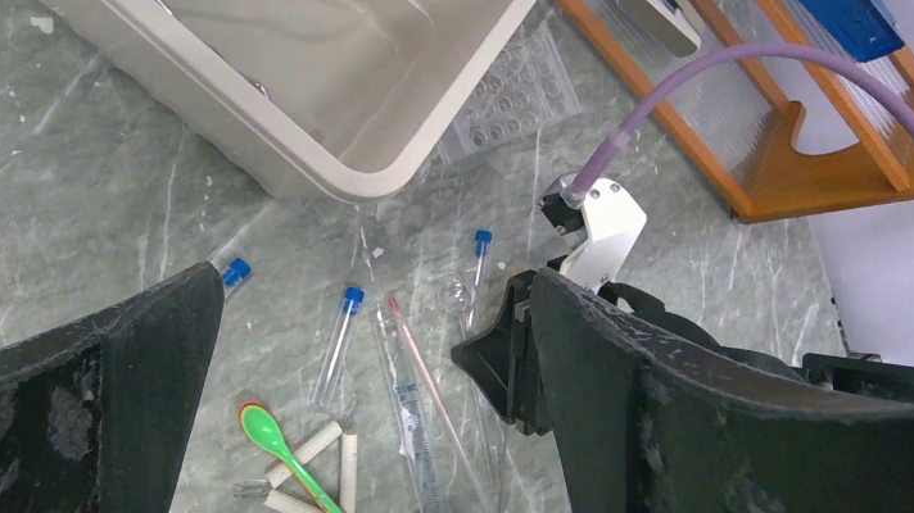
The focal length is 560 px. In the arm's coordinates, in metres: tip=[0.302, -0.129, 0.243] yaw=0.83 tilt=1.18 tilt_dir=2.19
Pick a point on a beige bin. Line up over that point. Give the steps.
Beige bin: at (417, 128)
Where the gripper would land: (220, 312)
Error right in the picture ≈ 0.063 m
Error up in the picture ≈ 0.086 m
Picture right, in the arm's axes = (cos(yaw), sin(yaw)) = (cos(0.83), sin(0.83)) = (0.675, 0.738)
Picture up, in the arm's axes = (-sin(yaw), cos(yaw)) = (-0.738, 0.675)
Move = error right × picture right + error up × picture up = 0.063 × (0.675, 0.738) + 0.086 × (-0.738, 0.675) = (-0.021, 0.105) m
Goal = tip + move = (0.302, -0.129) + (-0.021, 0.105) = (0.281, -0.024) m
Distance to move = √((-0.021)² + 0.105²) = 0.107 m
Lined up already (within 0.02 m)? 0.107 ≥ 0.02, so no
